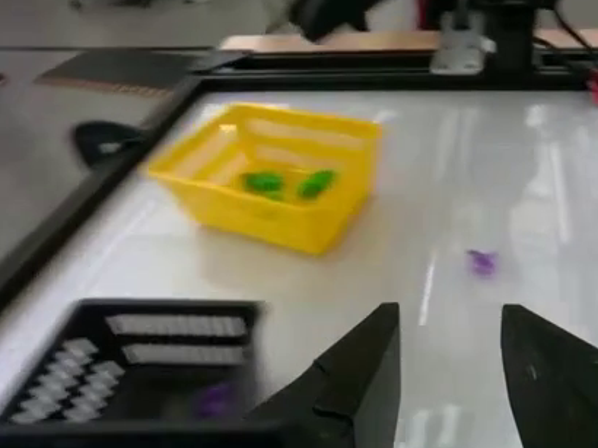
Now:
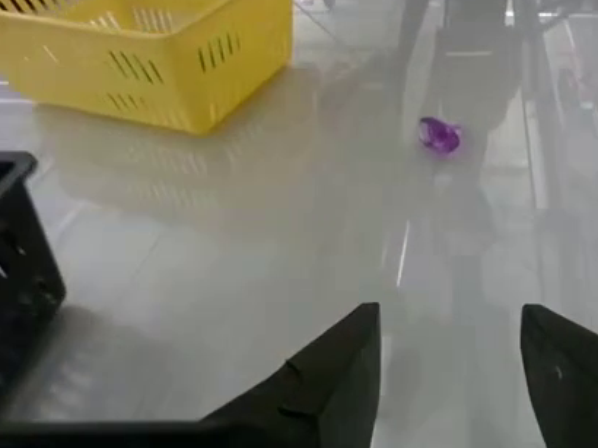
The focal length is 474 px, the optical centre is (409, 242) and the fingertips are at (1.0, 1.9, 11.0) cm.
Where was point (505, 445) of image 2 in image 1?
out of view
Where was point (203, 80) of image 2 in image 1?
[322, 224]
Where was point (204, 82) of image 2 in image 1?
[323, 225]
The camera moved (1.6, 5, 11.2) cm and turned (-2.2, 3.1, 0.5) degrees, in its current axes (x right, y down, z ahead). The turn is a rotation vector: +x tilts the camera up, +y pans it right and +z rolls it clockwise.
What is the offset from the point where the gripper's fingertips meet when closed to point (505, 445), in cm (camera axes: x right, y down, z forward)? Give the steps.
Match in image 1: out of view, so can't triangulate
Depth ≈ 12.8 cm
Right of the camera = (x − centre x) × depth / focal length = (505 − 409) × 12.8 / 474 = 2.6 cm
Down from the camera = (y − centre y) × depth / focal length = (445 − 242) × 12.8 / 474 = 5.5 cm
From the fingertips = (right, down, depth) − fingertips = (2.6, 5.5, 12.8) − (1.0, 1.9, 11.0) = (1.6, 3.6, 1.8) cm
Between the fingers? no
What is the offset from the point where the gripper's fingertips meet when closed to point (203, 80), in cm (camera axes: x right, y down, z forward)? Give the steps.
Match in image 1: (322, 224)
Lens distortion: small
Without the rotation = (322, 224) rotated by (2.2, -3.1, -0.5) degrees = (295, 206)
Shift in y = 206 − 80 = 126 px
Pixels from centre = 206 − 242 = -36 px
Depth = (focal length × move down − pixels from centre × move ahead) / shift = (474 × 5 − (-36) × 11.2) / 126 = (2370 − (-403.2)) / 126 = 2773.2 / 126 = 22.0 cm
Right of the camera = (x − centre x) × depth / focal length = (203 − 409) × 22.0 / 474 = -9.6 cm
Down from the camera = (y − centre y) × depth / focal length = (80 − 242) × 22.0 / 474 = -7.5 cm
From the fingertips = (right, down, depth) − fingertips = (-9.6, -7.5, 22.0) − (1.0, 1.9, 11.0) = (-10.6, -9.4, 11.0) cm
Between the fingers? no
